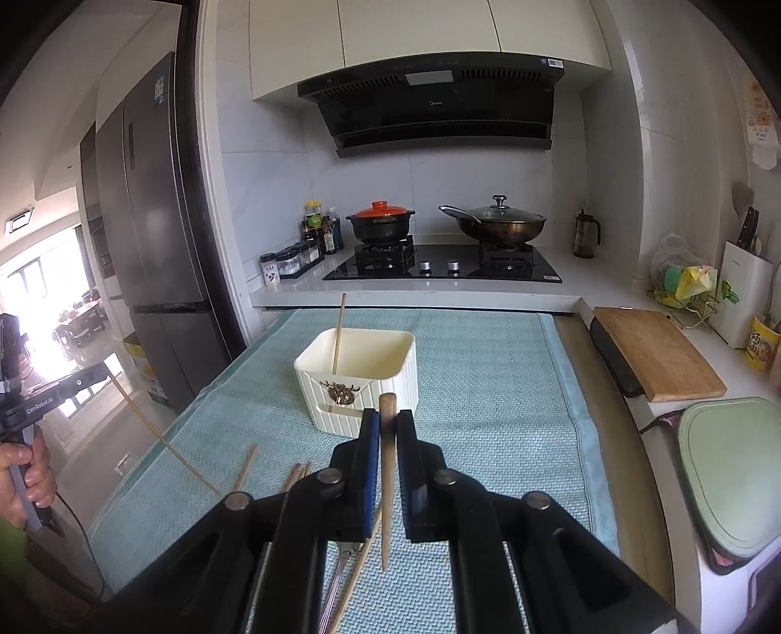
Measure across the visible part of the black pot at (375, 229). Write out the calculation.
Actual size ≈ 19.8 cm
Opposite edges: (353, 230), (409, 226)
Size in the image = √((409 - 353)² + (230 - 226)²) = 56 px
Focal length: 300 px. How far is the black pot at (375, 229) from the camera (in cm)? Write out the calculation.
Distance from the camera = focal length × actual size / size in the image = 300 × 19.8 / 56 = 106.1 cm
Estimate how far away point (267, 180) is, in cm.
96.8
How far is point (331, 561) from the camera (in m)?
0.271
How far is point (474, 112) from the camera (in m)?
0.832
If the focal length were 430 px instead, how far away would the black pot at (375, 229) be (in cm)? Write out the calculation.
Distance from the camera = focal length × actual size / size in the image = 430 × 19.8 / 56 = 152.0 cm
